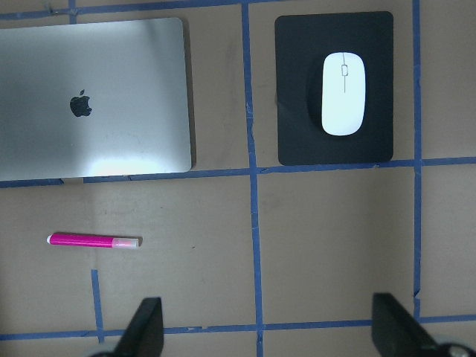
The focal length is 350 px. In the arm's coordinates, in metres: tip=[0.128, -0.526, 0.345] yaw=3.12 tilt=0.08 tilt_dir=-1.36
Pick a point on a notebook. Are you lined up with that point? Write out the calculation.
Notebook: at (94, 104)
Spot straight below the gripper: (253, 208)
Offset right in the picture ≈ -0.222 m
Offset up in the picture ≈ 0.157 m
Picture right, in the arm's axes = (cos(yaw), sin(yaw)) = (cos(3.12), sin(3.12)) = (-1.000, 0.022)
Picture up, in the arm's axes = (-sin(yaw), cos(yaw)) = (-0.022, -1.000)
Move = offset right × picture right + offset up × picture up = -0.222 × (-1.000, 0.022) + 0.157 × (-0.022, -1.000) = (0.219, -0.162) m
Goal = tip + move = (0.128, -0.526) + (0.219, -0.162) = (0.347, -0.688) m
Length of the move = √(0.219² + (-0.162)²) = 0.272 m
Lined up (within 0.02 m)? 0.272 ≥ 0.02, so no
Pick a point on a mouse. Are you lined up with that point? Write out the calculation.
Mouse: at (343, 70)
Spot straight below the gripper: (253, 208)
Offset right in the picture ≈ 0.126 m
Offset up in the picture ≈ 0.189 m
Picture right, in the arm's axes = (cos(yaw), sin(yaw)) = (cos(3.12), sin(3.12)) = (-1.000, 0.022)
Picture up, in the arm's axes = (-sin(yaw), cos(yaw)) = (-0.022, -1.000)
Move = offset right × picture right + offset up × picture up = 0.126 × (-1.000, 0.022) + 0.189 × (-0.022, -1.000) = (-0.130, -0.186) m
Goal = tip + move = (0.128, -0.526) + (-0.130, -0.186) = (-0.002, -0.712) m
Length of the move = √((-0.130)² + (-0.186)²) = 0.227 m
Lined up (within 0.02 m)? 0.227 ≥ 0.02, so no
